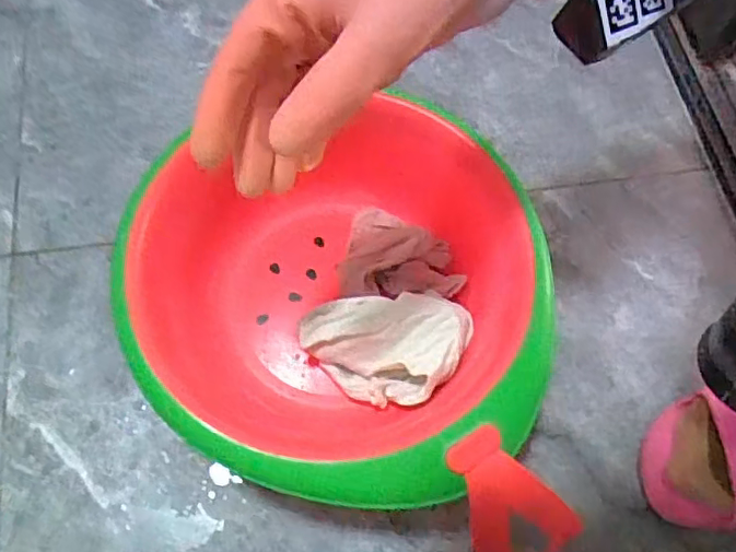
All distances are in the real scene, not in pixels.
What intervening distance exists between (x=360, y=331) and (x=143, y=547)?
205mm

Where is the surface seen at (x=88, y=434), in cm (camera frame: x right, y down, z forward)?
(-20.0, 11.3, 44.8)

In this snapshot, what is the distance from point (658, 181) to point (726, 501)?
0.896ft

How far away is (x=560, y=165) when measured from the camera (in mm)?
558

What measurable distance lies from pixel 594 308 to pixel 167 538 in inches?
14.27

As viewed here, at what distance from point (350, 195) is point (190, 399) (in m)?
0.22

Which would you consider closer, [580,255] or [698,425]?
[698,425]

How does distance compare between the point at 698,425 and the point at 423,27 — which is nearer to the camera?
the point at 423,27

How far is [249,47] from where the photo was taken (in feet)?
0.85

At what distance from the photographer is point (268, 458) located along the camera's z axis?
0.35m

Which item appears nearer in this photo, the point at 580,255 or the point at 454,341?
the point at 454,341

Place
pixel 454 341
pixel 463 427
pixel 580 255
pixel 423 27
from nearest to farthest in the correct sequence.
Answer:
pixel 423 27 < pixel 463 427 < pixel 454 341 < pixel 580 255

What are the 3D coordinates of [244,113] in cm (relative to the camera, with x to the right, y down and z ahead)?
(-5.4, -7.1, 27.4)

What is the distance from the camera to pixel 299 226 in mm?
506

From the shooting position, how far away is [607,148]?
568mm

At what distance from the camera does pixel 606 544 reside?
438mm

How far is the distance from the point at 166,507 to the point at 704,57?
1.953 feet

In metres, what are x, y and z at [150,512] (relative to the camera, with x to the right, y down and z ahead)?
(-0.149, 0.162, 0.430)

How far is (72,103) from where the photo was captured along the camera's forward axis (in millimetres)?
549

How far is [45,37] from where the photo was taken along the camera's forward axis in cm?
57.6

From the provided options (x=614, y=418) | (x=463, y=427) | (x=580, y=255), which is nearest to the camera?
(x=463, y=427)

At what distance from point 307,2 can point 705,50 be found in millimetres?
479

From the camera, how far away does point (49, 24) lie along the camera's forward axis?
58.3 cm
